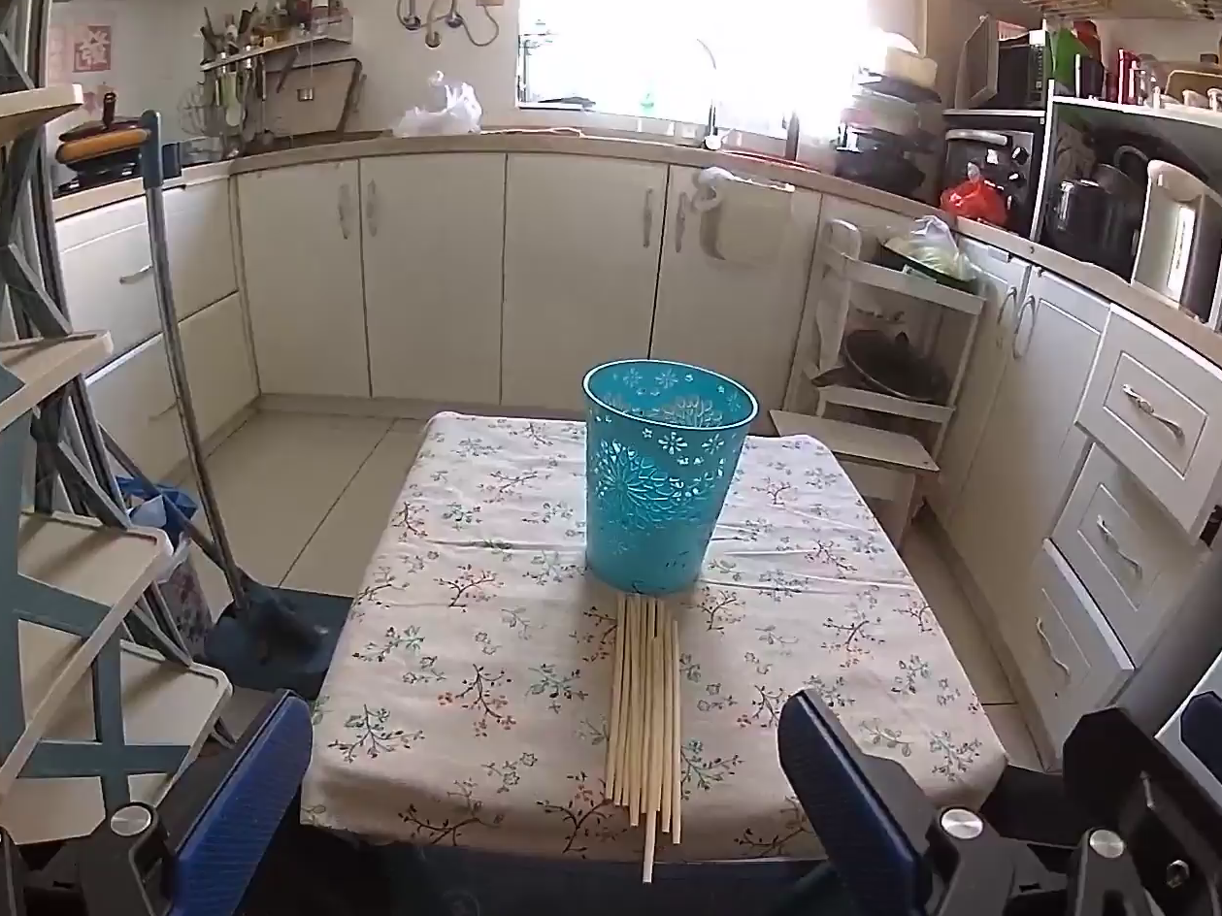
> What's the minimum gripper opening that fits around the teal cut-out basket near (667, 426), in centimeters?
11.1 centimeters, roughly.
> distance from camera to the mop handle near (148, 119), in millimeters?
That's 394 millimeters.
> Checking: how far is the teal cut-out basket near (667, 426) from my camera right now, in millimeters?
I'd estimate 391 millimeters.
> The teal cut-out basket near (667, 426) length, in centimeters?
Roughly 19.7 centimeters at its longest.
